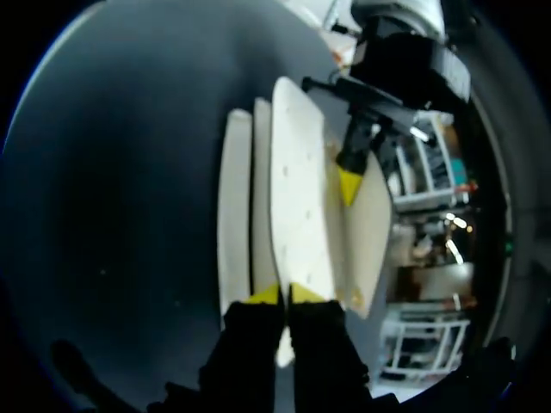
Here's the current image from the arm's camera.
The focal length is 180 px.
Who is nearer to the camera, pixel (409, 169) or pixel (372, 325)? pixel (372, 325)
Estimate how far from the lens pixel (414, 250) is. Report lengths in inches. roughly 119.0 inches
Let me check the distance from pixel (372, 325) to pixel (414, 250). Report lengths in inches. roughly 144.4 inches
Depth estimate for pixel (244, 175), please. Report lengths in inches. roughly 5.6 inches
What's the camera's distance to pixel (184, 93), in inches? roughly 4.4 inches
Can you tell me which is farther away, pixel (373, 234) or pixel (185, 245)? pixel (373, 234)
